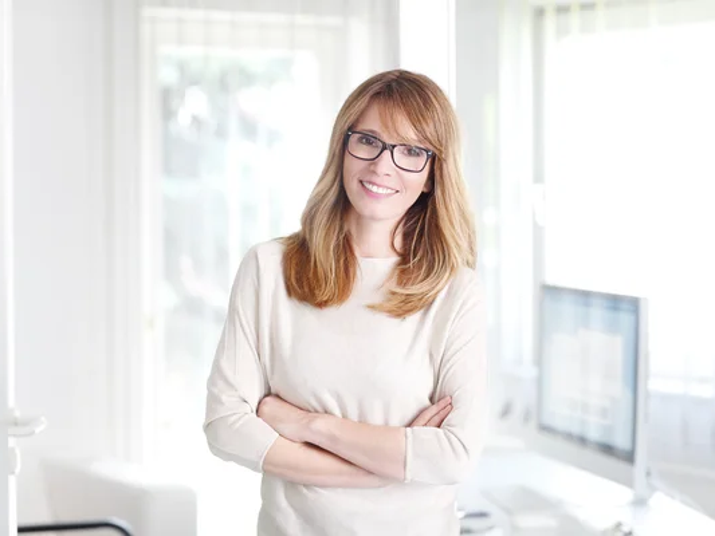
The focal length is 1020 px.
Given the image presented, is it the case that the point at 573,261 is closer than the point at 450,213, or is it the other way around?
the point at 450,213

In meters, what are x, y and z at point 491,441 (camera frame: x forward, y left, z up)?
(2.50, -0.33, -0.42)

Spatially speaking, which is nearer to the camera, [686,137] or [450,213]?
[450,213]

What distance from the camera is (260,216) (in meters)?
2.40

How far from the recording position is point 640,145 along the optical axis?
245 centimetres

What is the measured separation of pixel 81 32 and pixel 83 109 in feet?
0.56

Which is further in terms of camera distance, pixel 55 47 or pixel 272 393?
pixel 55 47

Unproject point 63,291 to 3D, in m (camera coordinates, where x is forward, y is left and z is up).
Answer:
(2.32, 0.67, -0.05)

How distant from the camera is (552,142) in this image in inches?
97.4

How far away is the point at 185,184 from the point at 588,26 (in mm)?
1021

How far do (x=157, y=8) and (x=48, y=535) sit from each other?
123 centimetres

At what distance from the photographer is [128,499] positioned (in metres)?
2.36

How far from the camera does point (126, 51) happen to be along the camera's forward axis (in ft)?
7.61

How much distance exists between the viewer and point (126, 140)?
232cm

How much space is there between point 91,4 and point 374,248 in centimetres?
93

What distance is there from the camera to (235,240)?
239cm

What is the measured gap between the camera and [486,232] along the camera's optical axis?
2.48 metres

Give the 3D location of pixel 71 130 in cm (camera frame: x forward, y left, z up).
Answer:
(231, 65, 31)

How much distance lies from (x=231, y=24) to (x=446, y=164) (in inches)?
29.8

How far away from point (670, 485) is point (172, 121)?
1.46m

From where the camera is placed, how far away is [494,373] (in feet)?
8.18
